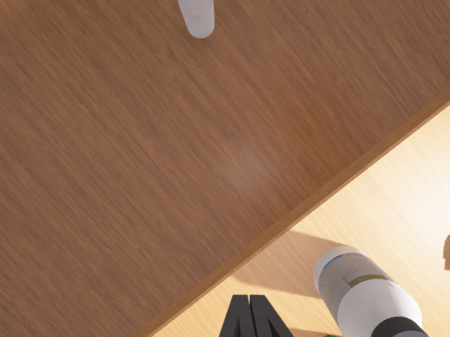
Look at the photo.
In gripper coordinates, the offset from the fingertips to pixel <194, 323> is 0.029 metres to the left, 0.099 metres down and 0.164 metres forward.
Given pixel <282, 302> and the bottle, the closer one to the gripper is the bottle.
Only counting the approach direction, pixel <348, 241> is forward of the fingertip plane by 0.163 metres.
